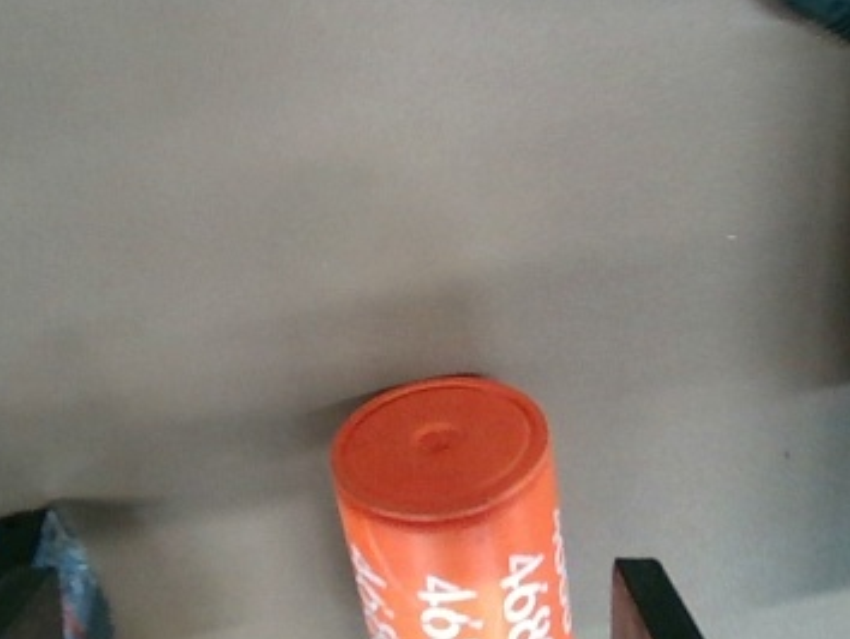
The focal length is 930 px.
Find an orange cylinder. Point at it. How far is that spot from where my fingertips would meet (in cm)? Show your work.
Where the fingertips would meet: pixel (342, 583), depth ≈ 16.4 cm
Orange cylinder: pixel (445, 462), depth ≈ 18.8 cm
Forward = object depth - fingertip depth = 18.8 - 16.4 = 2.4 cm
Right of the fingertips ≈ 1.9 cm
Down from the fingertips ≈ -1.6 cm
Total distance = sqrt(forward^2 + right^2 + down^2) = sqrt(2.4^2 + 1.9^2 + (-1.6)^2) = 3.5 cm
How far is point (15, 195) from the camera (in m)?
0.18
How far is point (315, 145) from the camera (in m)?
0.19
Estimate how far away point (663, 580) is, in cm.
14.1
